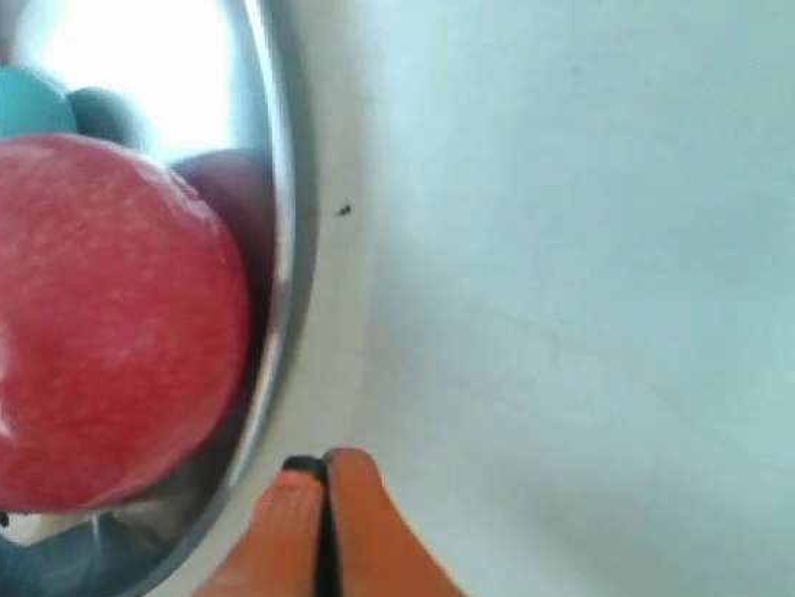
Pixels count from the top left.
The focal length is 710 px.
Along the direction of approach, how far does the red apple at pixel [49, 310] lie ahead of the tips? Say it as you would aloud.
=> One centimetre.
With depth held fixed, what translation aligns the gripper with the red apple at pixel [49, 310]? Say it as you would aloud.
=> Left: five centimetres, then up: three centimetres.
